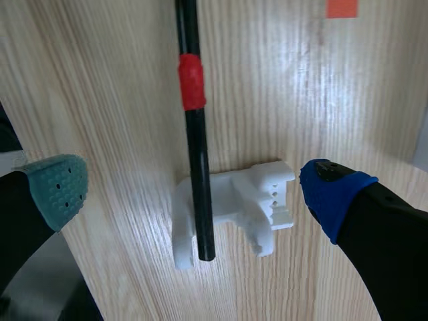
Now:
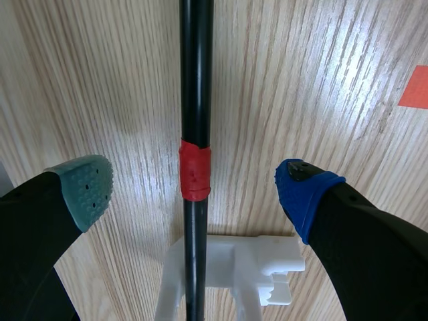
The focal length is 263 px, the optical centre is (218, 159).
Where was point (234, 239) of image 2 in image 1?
[230, 172]
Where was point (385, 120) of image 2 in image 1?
[321, 32]
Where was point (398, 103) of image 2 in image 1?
[327, 16]
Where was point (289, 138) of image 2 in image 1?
[252, 62]
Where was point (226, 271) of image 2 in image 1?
[229, 200]
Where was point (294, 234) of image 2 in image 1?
[281, 159]
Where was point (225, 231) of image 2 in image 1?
[220, 168]
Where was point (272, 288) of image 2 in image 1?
[272, 202]
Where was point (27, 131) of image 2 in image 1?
[39, 95]
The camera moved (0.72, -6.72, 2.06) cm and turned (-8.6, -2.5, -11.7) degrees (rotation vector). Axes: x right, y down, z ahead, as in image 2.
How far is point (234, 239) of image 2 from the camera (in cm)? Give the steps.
In image 1: (230, 172)
Lens distortion: small
With the camera's turn undone = (230, 172) rotated by (8.6, 2.5, 11.7) degrees = (243, 136)
Disparity in y = 136 - 239 = -103 px
Pixels from centre = 136 - 159 = -23 px
Depth = (focal length · move down - pixels from centre · move ahead) / disparity = (263 · (-6.72) - (-23) · 2.06) / (-103) = (-1767.36 - (-47.38)) / (-103) = -1719.98 / (-103) = 16.7 cm
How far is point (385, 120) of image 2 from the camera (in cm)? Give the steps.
In image 1: (321, 32)
Lens distortion: small
With the camera's turn undone = (321, 32) rotated by (8.6, 2.5, 11.7) degrees = (375, 4)
Disparity in y = 4 - 120 = -116 px
Pixels from centre = 4 - 159 = -155 px
Depth = (focal length · move down - pixels from centre · move ahead) / disparity = (263 · (-6.72) - (-155) · 2.06) / (-116) = (-1767.36 - (-319.3)) / (-116) = -1448.06 / (-116) = 12.5 cm
